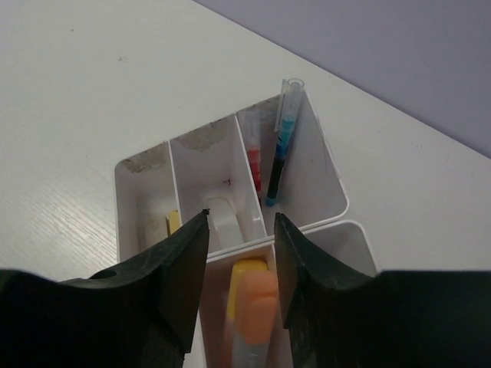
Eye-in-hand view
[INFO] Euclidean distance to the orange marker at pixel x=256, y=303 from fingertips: 5.9 cm
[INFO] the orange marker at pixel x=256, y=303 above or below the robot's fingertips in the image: below
